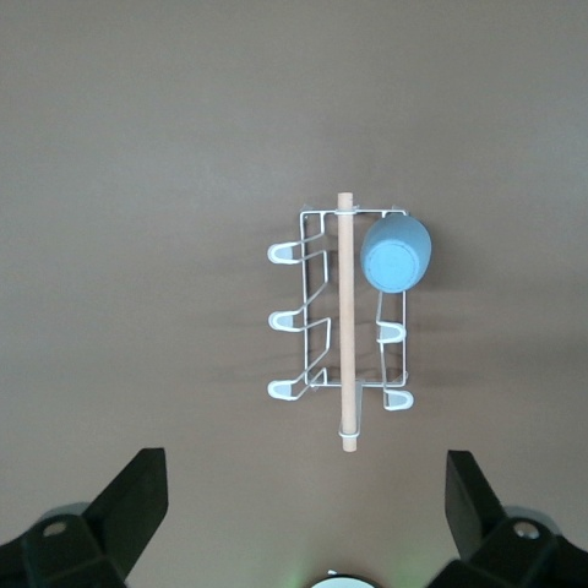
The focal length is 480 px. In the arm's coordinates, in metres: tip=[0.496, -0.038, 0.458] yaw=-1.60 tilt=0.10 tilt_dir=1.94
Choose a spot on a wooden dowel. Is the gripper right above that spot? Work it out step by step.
Wooden dowel: at (344, 328)
Spot straight below the gripper: (352, 326)
Offset right in the image ≈ -0.007 m
Offset up in the image ≈ -0.002 m
Image right, in the arm's axes = (cos(yaw), sin(yaw)) = (cos(-1.60), sin(-1.60)) = (-0.029, -1.000)
Image up, in the arm's axes = (-sin(yaw), cos(yaw)) = (1.000, -0.029)
Move = offset right × image right + offset up × image up = -0.007 × (-0.029, -1.000) + (-0.002) × (1.000, -0.029) = (-0.002, 0.007) m
New position = tip + move = (0.496, -0.038) + (-0.002, 0.007) = (0.494, -0.031) m
Distance to move = √((-0.002)² + 0.007²) = 0.007 m
Lined up (within 0.02 m)? 0.007 < 0.02, so yes
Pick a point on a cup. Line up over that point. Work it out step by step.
Cup: at (396, 254)
Spot straight below the gripper: (352, 326)
Offset right in the image ≈ 0.041 m
Offset up in the image ≈ 0.067 m
Image right, in the arm's axes = (cos(yaw), sin(yaw)) = (cos(-1.60), sin(-1.60)) = (-0.029, -1.000)
Image up, in the arm's axes = (-sin(yaw), cos(yaw)) = (1.000, -0.029)
Move = offset right × image right + offset up × image up = 0.041 × (-0.029, -1.000) + 0.067 × (1.000, -0.029) = (0.066, -0.043) m
New position = tip + move = (0.496, -0.038) + (0.066, -0.043) = (0.562, -0.081) m
Distance to move = √(0.066² + (-0.043)²) = 0.079 m
Already lined up (within 0.02 m)? 0.079 ≥ 0.02, so no
